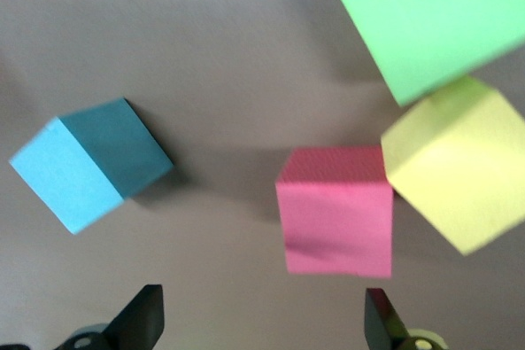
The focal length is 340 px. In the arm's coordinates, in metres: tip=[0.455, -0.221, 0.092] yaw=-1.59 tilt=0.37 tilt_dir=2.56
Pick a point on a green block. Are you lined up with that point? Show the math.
Green block: pixel (436, 21)
Where the gripper would land: (282, 255)
Offset right in the image ≈ 0.068 m
Offset up in the image ≈ 0.124 m
Image right, in the arm's axes = (cos(yaw), sin(yaw)) = (cos(-1.59), sin(-1.59)) = (-0.019, -1.000)
Image up, in the arm's axes = (-sin(yaw), cos(yaw)) = (1.000, -0.019)
Move = offset right × image right + offset up × image up = 0.068 × (-0.019, -1.000) + 0.124 × (1.000, -0.019) = (0.123, -0.070) m
Target = tip + move = (0.455, -0.221) + (0.123, -0.070) = (0.578, -0.291) m
Distance to move = √(0.123² + (-0.070)²) = 0.142 m
Lined up (within 0.02 m)? 0.142 ≥ 0.02, so no
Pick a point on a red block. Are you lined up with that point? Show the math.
Red block: pixel (335, 210)
Where the gripper would land: (282, 255)
Offset right in the image ≈ 0.030 m
Offset up in the image ≈ 0.034 m
Image right, in the arm's axes = (cos(yaw), sin(yaw)) = (cos(-1.59), sin(-1.59)) = (-0.019, -1.000)
Image up, in the arm's axes = (-sin(yaw), cos(yaw)) = (1.000, -0.019)
Move = offset right × image right + offset up × image up = 0.030 × (-0.019, -1.000) + 0.034 × (1.000, -0.019) = (0.033, -0.031) m
Target = tip + move = (0.455, -0.221) + (0.033, -0.031) = (0.488, -0.252) m
Distance to move = √(0.033² + (-0.031)²) = 0.045 m
Lined up (within 0.02 m)? 0.045 ≥ 0.02, so no
